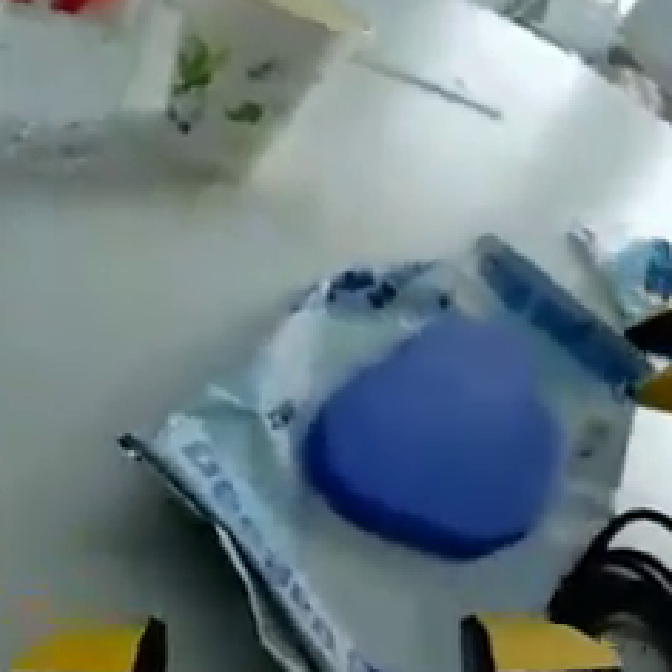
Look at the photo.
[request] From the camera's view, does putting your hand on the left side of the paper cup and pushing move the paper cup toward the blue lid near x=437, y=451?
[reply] yes
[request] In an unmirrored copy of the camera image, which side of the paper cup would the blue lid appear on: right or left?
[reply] right
